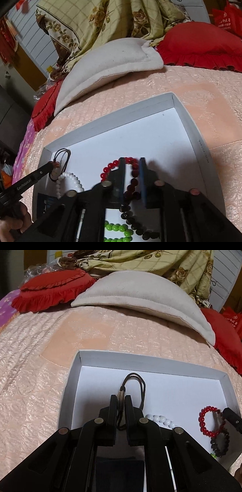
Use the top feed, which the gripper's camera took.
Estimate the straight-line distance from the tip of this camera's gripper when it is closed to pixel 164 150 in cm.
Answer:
5.0

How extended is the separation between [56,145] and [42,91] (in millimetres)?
867

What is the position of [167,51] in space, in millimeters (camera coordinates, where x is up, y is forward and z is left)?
(222, 289, -138)

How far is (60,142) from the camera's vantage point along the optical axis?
0.248 metres

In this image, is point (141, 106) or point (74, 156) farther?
point (74, 156)

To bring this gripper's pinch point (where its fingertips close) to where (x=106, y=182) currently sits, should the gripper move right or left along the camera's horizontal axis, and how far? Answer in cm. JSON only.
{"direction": "left", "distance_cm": 2.3}

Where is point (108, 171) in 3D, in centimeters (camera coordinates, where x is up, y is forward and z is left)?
(-7.1, 15.3, 1.9)

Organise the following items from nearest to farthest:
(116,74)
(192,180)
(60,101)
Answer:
(192,180), (116,74), (60,101)

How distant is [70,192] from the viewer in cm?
6.5

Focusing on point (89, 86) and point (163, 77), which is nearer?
point (163, 77)

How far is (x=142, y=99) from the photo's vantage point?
0.750 ft

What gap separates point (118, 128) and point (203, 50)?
0.951 feet

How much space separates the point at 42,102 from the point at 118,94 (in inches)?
17.02

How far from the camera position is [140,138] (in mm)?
171

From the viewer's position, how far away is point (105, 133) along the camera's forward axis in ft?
0.706

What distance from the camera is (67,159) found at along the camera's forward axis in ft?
0.730

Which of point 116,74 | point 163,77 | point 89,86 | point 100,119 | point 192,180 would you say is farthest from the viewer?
point 89,86

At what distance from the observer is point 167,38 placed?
0.982 ft

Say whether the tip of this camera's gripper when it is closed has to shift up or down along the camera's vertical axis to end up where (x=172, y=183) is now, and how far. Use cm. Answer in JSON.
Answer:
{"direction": "down", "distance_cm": 2.3}

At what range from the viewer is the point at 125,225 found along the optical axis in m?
0.095

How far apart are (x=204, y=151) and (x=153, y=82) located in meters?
0.196

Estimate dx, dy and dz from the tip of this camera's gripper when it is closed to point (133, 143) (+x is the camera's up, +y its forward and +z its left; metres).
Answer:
(0.015, 0.047, -0.007)

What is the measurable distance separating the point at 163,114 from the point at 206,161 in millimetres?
105

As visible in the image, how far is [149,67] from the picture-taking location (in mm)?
238

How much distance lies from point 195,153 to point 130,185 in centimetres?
9.0

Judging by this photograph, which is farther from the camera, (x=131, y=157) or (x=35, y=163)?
(x=35, y=163)

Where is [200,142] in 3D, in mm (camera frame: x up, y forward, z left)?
(-22, 99, -85)
